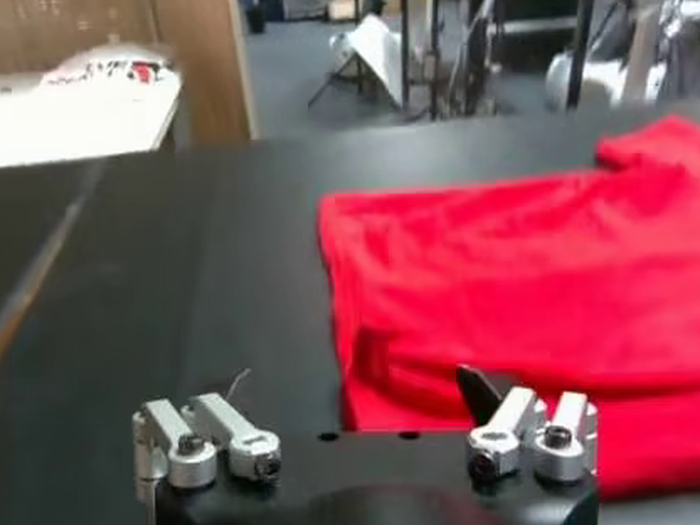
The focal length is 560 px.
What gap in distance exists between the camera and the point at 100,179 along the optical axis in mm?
627

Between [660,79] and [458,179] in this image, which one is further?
[660,79]

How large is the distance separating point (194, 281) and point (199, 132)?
3.016 feet

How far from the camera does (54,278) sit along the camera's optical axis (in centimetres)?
46.0

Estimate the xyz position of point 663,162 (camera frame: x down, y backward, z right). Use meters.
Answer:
(-0.100, -0.557, 0.314)

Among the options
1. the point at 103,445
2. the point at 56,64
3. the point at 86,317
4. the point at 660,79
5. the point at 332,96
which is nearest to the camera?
the point at 103,445

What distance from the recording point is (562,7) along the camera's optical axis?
3808 millimetres

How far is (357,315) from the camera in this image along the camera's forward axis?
38.5 centimetres

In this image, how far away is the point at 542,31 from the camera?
12.623 feet

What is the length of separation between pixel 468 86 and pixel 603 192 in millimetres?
2004

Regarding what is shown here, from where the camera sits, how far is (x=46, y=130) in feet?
2.690

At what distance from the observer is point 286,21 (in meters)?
6.136

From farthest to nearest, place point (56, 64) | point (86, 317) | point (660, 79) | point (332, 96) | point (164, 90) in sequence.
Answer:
point (332, 96)
point (660, 79)
point (56, 64)
point (164, 90)
point (86, 317)

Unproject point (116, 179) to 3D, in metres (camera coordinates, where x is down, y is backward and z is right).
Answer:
(-0.096, -0.624, -0.268)

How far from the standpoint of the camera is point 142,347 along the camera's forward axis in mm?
382

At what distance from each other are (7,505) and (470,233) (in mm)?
370

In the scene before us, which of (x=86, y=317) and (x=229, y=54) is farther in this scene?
(x=229, y=54)

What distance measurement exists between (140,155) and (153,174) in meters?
0.063

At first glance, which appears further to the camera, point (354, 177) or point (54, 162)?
point (54, 162)

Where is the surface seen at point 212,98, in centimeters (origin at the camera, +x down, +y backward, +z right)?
(-35.7, -118.6, -30.0)

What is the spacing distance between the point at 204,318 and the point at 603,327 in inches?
10.86

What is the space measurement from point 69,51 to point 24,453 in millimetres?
1256

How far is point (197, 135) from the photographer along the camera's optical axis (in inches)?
50.73
